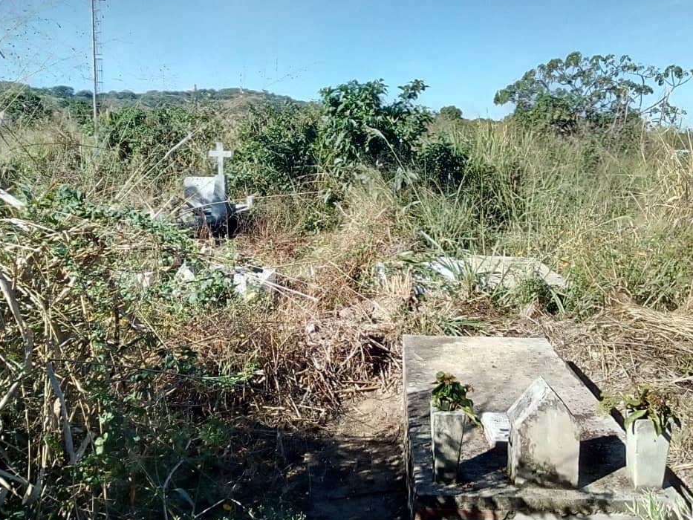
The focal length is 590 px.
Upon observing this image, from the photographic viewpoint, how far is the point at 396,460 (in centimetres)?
338

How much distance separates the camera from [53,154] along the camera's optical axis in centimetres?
365

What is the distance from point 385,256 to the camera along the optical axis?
213 inches

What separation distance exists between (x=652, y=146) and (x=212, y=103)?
298 inches

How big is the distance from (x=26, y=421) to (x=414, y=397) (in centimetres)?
197

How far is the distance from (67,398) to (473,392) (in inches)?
80.9

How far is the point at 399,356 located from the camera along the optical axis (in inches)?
173

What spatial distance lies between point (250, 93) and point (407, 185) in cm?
600

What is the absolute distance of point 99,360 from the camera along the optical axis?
1807 mm

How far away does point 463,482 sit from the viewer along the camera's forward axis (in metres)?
2.40

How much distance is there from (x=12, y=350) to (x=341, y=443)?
227cm

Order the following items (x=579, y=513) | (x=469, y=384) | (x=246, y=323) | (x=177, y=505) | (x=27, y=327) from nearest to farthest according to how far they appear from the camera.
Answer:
(x=27, y=327), (x=177, y=505), (x=579, y=513), (x=469, y=384), (x=246, y=323)

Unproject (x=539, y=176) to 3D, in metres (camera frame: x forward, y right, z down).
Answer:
(7.08, 2.35, -1.02)

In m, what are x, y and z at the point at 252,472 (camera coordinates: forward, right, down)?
(3.15, -0.50, 1.13)

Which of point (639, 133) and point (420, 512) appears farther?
point (639, 133)

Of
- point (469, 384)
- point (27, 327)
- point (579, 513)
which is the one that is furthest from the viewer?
point (469, 384)

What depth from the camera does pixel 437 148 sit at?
7.31 metres

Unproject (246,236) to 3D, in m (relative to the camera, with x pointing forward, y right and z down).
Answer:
(6.76, -1.15, -0.27)

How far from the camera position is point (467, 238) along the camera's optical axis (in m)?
5.66

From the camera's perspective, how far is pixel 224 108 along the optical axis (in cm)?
1077

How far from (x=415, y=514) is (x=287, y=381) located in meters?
1.71

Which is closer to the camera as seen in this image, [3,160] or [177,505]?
[177,505]
